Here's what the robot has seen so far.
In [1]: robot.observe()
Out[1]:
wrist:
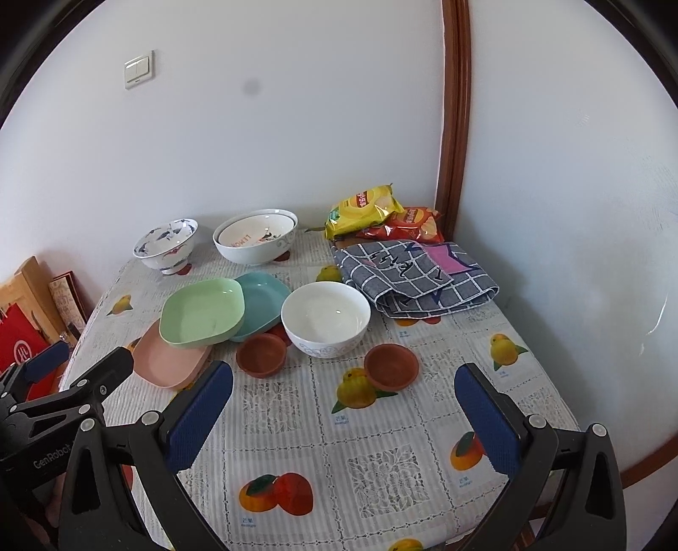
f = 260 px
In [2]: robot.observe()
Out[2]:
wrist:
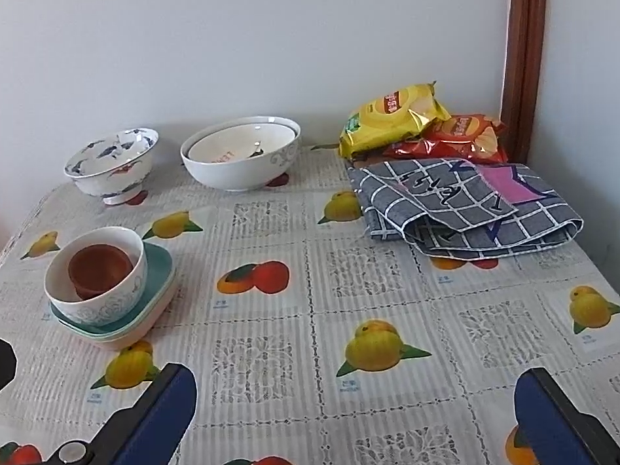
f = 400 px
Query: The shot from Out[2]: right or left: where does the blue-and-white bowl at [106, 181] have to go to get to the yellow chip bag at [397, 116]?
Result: right
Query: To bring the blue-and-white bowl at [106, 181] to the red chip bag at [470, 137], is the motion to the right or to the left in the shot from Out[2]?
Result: right
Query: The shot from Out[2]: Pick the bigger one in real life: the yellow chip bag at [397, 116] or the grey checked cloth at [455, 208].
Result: the grey checked cloth
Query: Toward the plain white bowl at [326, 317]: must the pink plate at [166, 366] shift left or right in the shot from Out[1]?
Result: right
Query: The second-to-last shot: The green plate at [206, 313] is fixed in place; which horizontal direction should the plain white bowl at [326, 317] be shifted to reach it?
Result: left
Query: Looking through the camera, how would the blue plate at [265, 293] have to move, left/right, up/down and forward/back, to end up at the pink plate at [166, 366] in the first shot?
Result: left by 5.4 inches, down by 4.5 inches and back by 5.3 inches
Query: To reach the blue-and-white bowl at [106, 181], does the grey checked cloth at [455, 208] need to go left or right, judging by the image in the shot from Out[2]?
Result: left
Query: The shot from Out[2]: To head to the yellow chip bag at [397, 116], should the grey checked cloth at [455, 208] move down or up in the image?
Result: up
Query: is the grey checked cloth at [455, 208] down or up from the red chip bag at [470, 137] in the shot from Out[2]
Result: down
